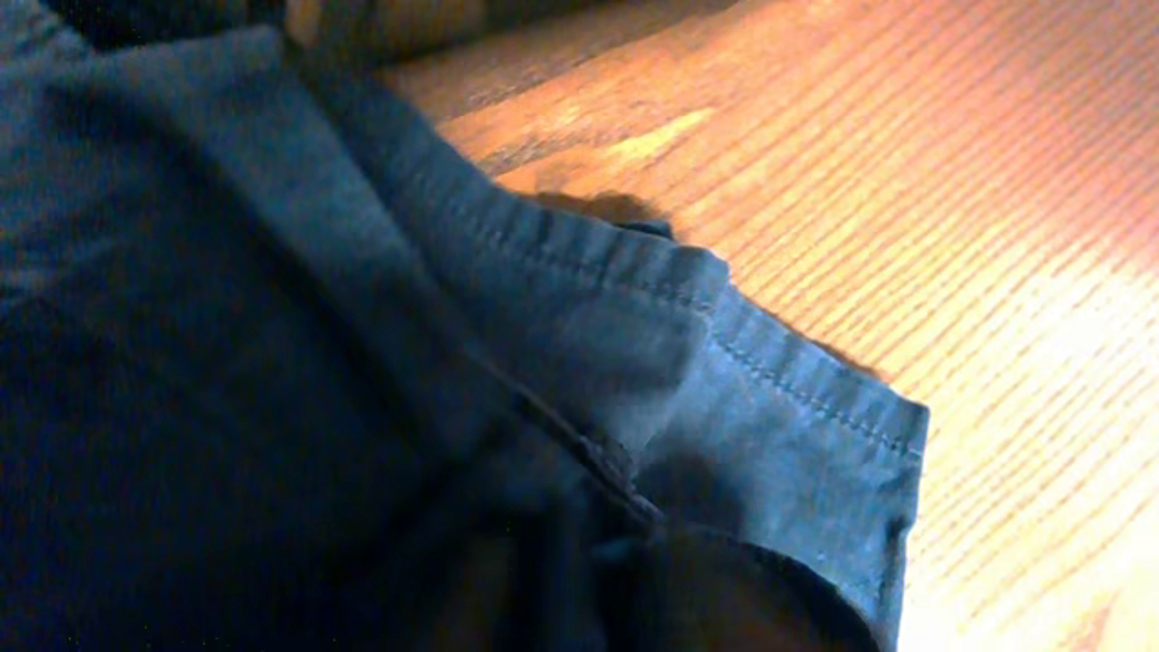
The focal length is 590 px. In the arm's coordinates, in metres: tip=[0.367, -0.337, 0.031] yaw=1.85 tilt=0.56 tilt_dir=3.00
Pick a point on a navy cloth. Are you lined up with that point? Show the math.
Navy cloth: pixel (348, 359)
Where the gripper would land: (542, 490)
Offset right in the picture ≈ -0.040 m
Offset up in the picture ≈ 0.027 m
Picture right, in the arm's axes = (cos(yaw), sin(yaw)) = (cos(1.85), sin(1.85)) = (-0.276, 0.961)
Picture up, in the arm's axes = (-sin(yaw), cos(yaw)) = (-0.961, -0.276)
Move = offset right · picture right + offset up · picture up = -0.040 · (-0.276, 0.961) + 0.027 · (-0.961, -0.276) = (-0.015, -0.046) m
Target = tip + move = (0.367, -0.337) + (-0.015, -0.046) = (0.352, -0.383) m
Length of the move = √((-0.015)² + (-0.046)²) = 0.048 m
Lined up (within 0.02 m)? 0.048 ≥ 0.02, so no
